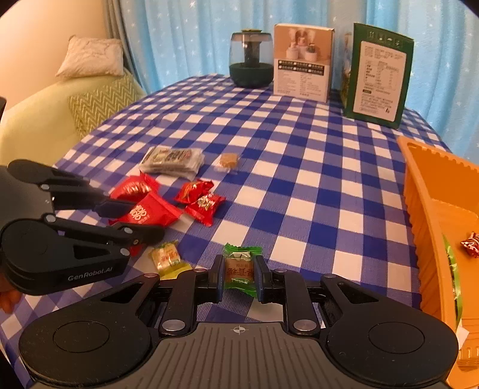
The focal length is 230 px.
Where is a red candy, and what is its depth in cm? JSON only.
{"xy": [202, 209], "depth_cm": 21.6}
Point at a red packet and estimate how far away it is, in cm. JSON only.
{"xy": [133, 189], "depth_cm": 22.2}
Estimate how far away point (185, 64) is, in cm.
97.7
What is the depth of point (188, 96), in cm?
50.8
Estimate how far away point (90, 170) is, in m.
0.307
